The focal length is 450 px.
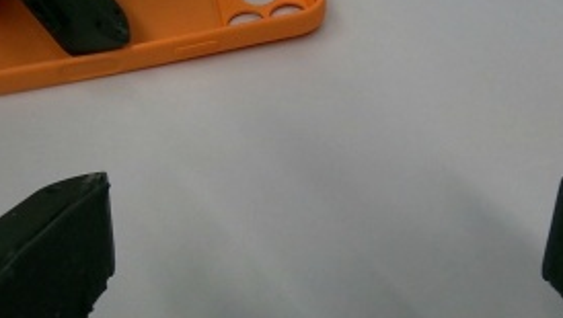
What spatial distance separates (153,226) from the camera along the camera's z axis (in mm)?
144

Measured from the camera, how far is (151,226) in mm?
144

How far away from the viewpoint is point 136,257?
5.46 inches

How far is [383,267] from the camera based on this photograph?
0.134m

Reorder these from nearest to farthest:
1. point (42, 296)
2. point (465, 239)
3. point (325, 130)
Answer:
1. point (42, 296)
2. point (465, 239)
3. point (325, 130)

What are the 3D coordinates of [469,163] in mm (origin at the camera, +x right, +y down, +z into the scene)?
(65, 1, 154)

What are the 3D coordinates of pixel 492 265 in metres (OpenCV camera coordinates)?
(0.063, 0.032, 0.133)

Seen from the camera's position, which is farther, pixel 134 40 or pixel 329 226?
pixel 134 40

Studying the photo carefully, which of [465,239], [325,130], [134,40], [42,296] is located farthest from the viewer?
[134,40]

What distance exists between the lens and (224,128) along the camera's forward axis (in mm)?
165

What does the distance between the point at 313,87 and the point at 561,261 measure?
11.2cm

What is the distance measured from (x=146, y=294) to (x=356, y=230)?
66 mm

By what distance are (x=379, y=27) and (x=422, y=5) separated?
26mm

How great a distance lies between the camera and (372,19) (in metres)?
0.197

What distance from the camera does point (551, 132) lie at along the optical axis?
0.159 metres

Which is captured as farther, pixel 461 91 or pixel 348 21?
pixel 348 21

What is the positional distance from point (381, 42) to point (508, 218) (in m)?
0.088

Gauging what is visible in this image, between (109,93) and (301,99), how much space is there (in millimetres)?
76

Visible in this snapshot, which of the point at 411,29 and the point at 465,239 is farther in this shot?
the point at 411,29

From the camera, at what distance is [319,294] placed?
0.428 feet

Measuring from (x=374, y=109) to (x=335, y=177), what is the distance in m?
0.034

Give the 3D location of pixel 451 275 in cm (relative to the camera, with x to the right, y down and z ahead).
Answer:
(5.0, 3.5, 13.2)

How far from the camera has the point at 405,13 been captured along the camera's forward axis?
19.8 centimetres
